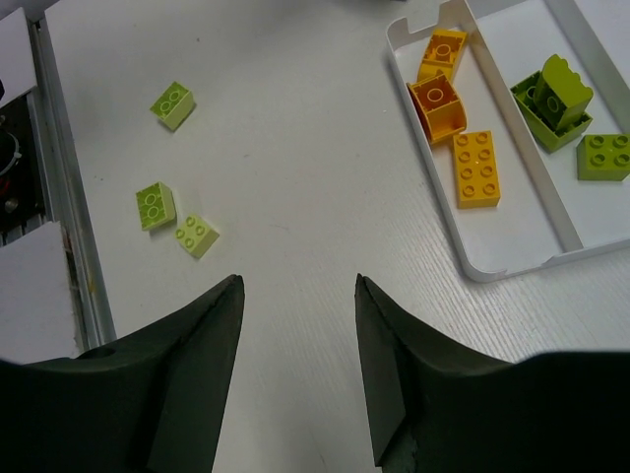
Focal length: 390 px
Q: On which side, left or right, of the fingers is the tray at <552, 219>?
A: Right.
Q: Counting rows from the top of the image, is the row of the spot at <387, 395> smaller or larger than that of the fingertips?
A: Larger.
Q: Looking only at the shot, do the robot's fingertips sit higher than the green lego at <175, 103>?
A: No.
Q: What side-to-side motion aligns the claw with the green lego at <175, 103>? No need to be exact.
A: Left by 16 centimetres.
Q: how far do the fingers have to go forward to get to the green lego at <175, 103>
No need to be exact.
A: 32 centimetres.
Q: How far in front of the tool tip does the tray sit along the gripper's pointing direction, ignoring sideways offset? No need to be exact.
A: 13 centimetres.
